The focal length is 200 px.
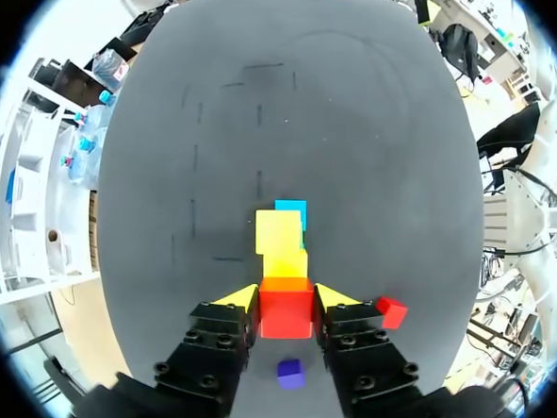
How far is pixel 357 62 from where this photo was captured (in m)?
0.231

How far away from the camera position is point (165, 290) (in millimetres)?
227

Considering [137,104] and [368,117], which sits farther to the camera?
[137,104]

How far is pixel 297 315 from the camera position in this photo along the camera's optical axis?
0.336 feet

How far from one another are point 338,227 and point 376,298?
4.24 inches

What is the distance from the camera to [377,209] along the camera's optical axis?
0.717 feet

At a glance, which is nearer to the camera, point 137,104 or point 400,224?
point 400,224

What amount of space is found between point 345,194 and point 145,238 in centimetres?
27.1

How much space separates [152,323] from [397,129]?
0.461 m

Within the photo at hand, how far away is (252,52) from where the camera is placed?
9.46 inches

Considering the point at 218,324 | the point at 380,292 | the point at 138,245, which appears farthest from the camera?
the point at 138,245

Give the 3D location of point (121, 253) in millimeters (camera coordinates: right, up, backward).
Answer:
(-248, -68, -233)

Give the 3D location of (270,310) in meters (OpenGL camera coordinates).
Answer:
(-0.005, -0.059, -0.104)

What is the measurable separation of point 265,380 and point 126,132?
0.451 metres

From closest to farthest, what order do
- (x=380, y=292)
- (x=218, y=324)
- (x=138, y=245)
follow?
(x=218, y=324) < (x=380, y=292) < (x=138, y=245)

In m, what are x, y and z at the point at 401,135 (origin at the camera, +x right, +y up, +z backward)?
(0.167, 0.102, -0.222)

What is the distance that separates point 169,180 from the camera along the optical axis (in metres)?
0.234

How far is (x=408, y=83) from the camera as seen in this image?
0.738ft

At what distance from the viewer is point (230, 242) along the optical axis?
0.741 ft

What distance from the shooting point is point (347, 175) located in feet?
0.731

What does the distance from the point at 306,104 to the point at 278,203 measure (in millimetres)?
140

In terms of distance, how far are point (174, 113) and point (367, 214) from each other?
0.299 metres

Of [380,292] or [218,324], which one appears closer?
[218,324]
